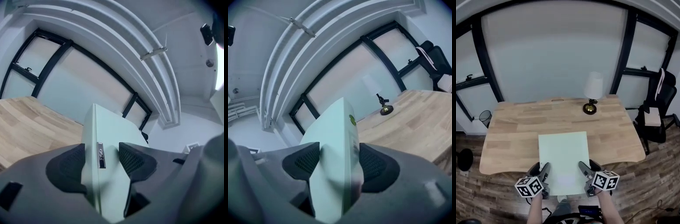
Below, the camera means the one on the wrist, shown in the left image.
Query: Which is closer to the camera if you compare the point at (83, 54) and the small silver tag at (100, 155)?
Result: The small silver tag at (100, 155).
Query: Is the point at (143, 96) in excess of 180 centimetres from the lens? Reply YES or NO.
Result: NO.
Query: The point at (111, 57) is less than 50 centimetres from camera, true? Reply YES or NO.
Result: NO.
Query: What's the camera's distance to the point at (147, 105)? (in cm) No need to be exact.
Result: 165 centimetres.
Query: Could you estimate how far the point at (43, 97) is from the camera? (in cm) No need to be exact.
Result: 70 centimetres.
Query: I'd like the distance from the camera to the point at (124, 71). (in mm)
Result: 968 millimetres.
